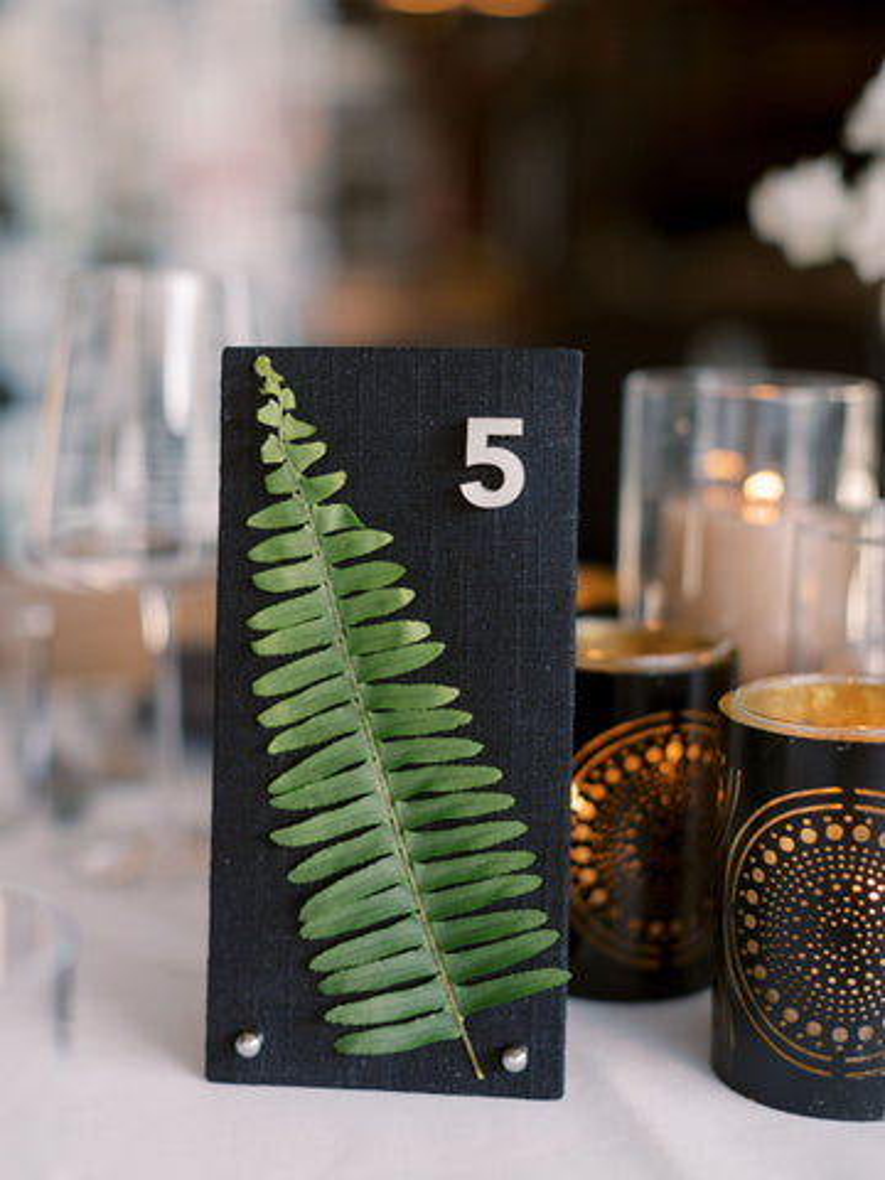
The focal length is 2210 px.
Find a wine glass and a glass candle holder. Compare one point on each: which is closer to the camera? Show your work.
Wine glass: at (133, 492), depth ≈ 79.7 cm
Glass candle holder: at (645, 810), depth ≈ 65.2 cm
Compare the depths: 65.2 < 79.7
Answer: glass candle holder
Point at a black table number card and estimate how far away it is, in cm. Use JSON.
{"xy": [392, 716], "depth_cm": 60.6}
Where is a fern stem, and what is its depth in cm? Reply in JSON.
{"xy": [374, 743], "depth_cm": 60.7}
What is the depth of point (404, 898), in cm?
60.5
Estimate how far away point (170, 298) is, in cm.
78.5
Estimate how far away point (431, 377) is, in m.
0.604
